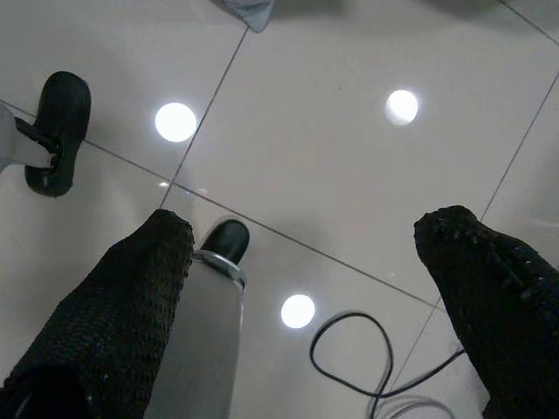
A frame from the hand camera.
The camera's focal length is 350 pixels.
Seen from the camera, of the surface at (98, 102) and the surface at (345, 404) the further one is the surface at (345, 404).
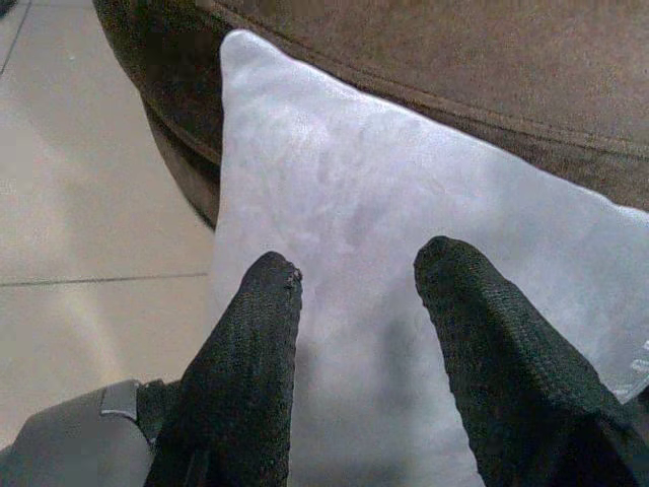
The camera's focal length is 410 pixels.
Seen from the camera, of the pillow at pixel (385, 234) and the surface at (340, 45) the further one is the surface at (340, 45).
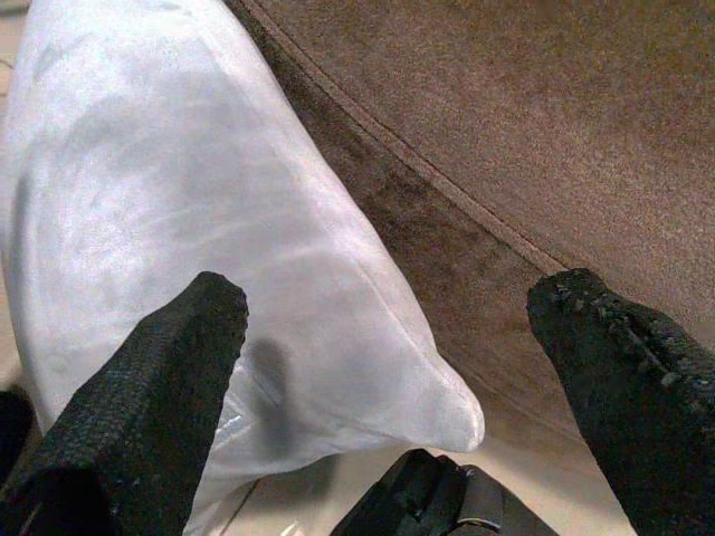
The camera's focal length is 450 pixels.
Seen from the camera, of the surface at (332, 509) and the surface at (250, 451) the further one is the surface at (332, 509).
